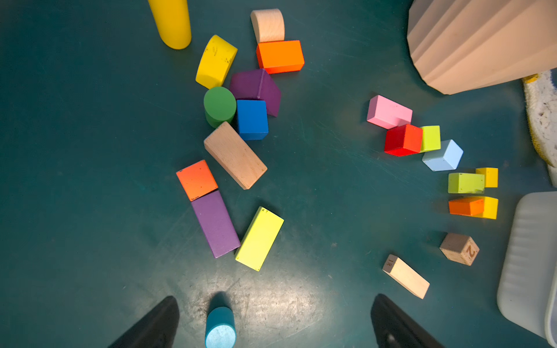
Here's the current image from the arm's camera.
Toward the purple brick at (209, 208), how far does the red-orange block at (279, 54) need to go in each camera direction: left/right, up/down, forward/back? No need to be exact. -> Left 7 centimeters / down 16 centimeters / back 2 centimeters.
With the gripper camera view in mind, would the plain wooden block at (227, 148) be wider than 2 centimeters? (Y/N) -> Y.
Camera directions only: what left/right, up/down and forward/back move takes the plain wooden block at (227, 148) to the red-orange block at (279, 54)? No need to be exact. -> Right 5 centimeters / up 10 centimeters / forward 3 centimeters.
